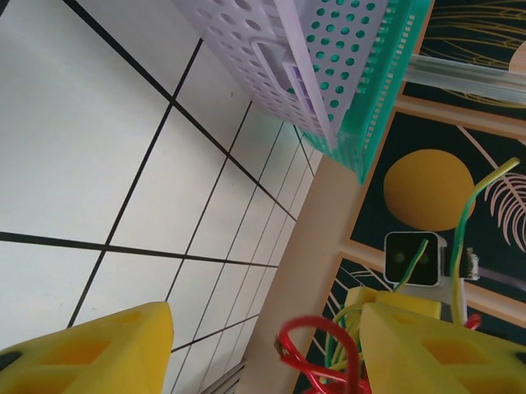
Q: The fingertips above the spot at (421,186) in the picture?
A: no
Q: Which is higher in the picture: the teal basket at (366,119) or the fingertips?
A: the teal basket at (366,119)
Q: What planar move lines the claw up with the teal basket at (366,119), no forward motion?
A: right: 93 mm, up: 6 mm
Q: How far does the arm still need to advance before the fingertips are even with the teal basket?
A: 230 mm
